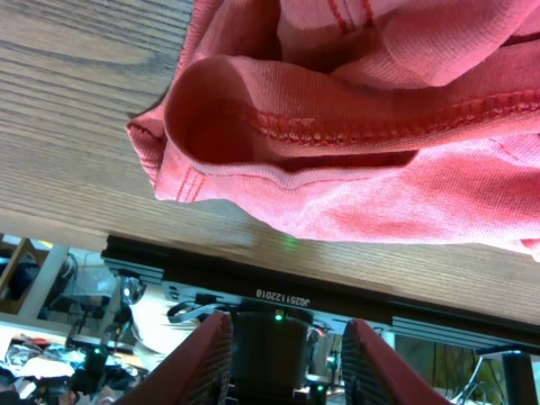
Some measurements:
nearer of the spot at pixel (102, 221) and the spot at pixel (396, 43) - the spot at pixel (396, 43)
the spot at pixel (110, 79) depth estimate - 15.1cm
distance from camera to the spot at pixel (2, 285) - 227.5cm
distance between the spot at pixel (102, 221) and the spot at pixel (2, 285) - 252.8cm
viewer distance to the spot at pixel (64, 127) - 18.7cm
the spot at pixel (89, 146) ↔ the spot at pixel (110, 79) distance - 6.0cm
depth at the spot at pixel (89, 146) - 19.8cm
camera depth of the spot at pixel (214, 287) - 30.0cm
